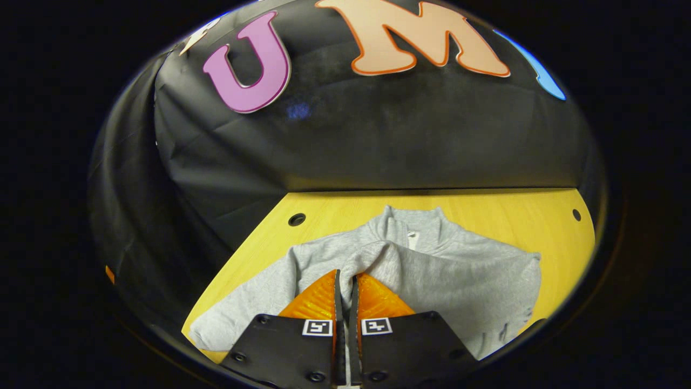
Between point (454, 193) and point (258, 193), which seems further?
point (258, 193)

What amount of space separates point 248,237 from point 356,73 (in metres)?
0.57

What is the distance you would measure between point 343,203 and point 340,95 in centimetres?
33.0

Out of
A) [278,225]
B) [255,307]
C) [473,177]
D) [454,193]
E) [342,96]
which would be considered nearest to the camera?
[255,307]

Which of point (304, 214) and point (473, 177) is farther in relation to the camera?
point (304, 214)

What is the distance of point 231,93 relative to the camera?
0.29 m

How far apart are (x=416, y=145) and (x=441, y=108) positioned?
112 millimetres

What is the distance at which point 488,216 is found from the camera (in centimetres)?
29.8

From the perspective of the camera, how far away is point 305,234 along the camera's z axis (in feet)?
1.43

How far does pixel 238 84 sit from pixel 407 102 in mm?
404

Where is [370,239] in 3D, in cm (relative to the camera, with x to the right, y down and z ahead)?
(4.8, 9.4, 34.8)

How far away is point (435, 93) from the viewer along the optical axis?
0.25 m

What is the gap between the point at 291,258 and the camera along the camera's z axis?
1.081ft

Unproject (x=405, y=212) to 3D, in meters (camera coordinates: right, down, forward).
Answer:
(0.143, 0.036, 0.401)

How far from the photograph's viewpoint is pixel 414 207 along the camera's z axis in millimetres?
409

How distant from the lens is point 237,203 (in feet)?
1.79

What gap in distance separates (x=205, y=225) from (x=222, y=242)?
12.8cm

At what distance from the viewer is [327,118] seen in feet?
1.13

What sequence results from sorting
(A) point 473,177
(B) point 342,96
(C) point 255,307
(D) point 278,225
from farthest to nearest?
(D) point 278,225 > (A) point 473,177 > (B) point 342,96 > (C) point 255,307

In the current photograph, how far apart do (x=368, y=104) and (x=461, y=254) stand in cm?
37.2

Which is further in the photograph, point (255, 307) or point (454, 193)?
point (454, 193)

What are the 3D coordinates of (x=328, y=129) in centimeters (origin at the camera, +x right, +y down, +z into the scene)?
(-4.1, -17.9, 36.6)

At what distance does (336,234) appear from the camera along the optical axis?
375 mm
